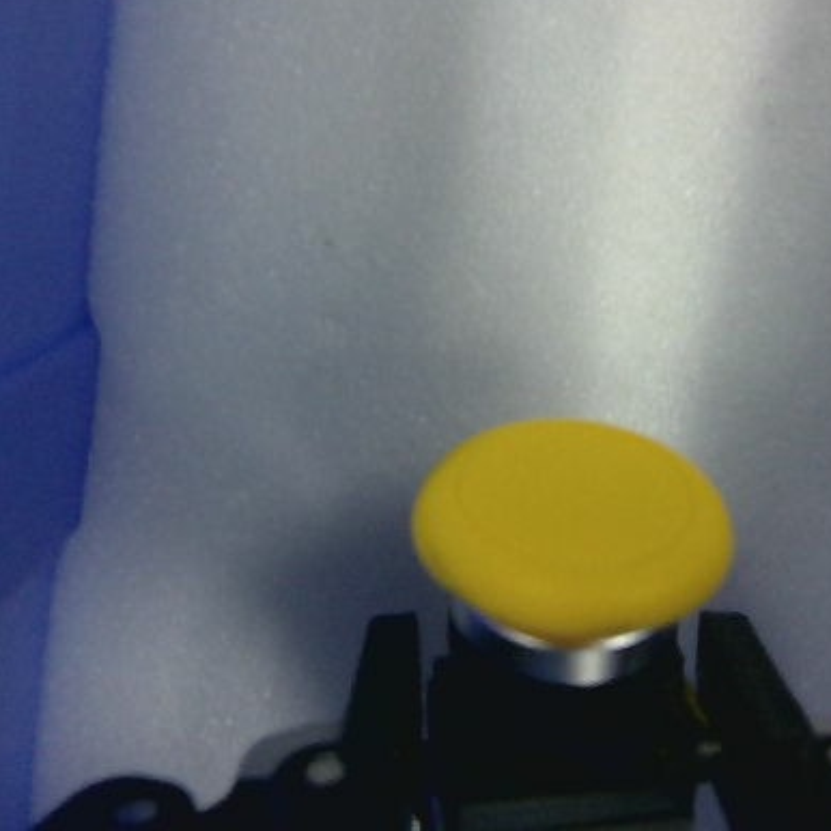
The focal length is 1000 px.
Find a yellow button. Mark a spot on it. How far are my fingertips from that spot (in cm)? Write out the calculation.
Where the fingertips would meet: at (558, 674), depth ≈ 16.0 cm
Yellow button: at (573, 530), depth ≈ 13.4 cm
Ahead = object depth − fingertip depth = 13.4 − 16.0 = -2.6 cm
Right of the fingertips ≈ 0.0 cm
Down from the fingertips ≈ -2.9 cm
Total distance = √(ahead² + right² + down²) = √((-2.6)² + 0.0² + (-2.9)²) = 3.9 cm
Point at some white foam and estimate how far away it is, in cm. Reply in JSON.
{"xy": [726, 130], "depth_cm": 15.5}
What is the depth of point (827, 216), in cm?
15.9
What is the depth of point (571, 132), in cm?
15.4
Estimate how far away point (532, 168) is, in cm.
15.4
